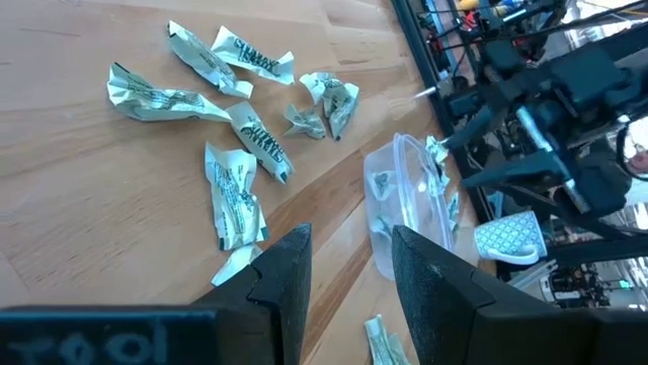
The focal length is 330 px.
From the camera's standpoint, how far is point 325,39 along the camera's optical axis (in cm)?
35.0

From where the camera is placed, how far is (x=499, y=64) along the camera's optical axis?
0.31 m

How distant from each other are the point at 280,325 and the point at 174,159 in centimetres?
12.8

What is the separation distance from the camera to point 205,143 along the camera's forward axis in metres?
0.18

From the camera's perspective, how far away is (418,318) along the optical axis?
3.36 inches

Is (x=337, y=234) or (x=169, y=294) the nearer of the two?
(x=169, y=294)

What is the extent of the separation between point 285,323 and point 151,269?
101 mm

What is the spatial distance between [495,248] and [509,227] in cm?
4.7

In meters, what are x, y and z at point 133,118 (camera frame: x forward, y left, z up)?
(0.154, 0.091, 0.032)

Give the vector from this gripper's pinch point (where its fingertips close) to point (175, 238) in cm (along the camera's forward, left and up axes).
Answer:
(4.5, 8.2, -0.6)

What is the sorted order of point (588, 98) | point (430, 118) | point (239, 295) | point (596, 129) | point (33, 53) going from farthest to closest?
point (430, 118) > point (596, 129) > point (588, 98) > point (33, 53) > point (239, 295)

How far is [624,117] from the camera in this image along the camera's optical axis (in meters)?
0.28

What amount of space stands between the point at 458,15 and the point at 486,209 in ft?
3.83

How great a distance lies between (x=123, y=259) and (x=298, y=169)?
0.442 feet

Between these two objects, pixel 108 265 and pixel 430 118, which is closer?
pixel 108 265

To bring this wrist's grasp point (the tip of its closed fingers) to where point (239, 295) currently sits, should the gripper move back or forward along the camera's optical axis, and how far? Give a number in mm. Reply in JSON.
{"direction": "back", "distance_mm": 48}

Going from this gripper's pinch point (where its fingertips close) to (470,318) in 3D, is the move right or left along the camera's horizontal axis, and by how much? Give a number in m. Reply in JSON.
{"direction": "right", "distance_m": 0.017}

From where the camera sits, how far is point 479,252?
0.63 m

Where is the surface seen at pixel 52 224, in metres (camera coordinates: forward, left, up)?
(0.119, 0.100, -0.014)

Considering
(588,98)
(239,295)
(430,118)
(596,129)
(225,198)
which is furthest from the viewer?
(430,118)

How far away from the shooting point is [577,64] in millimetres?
253

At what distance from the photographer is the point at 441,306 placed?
7.2 cm

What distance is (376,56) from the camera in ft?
1.53

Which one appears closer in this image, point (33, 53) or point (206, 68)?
point (33, 53)

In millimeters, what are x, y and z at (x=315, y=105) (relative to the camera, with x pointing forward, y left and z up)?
(285, 10, 69)

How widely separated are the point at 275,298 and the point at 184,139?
0.453ft

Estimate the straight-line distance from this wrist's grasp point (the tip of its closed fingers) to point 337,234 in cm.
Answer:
15.6
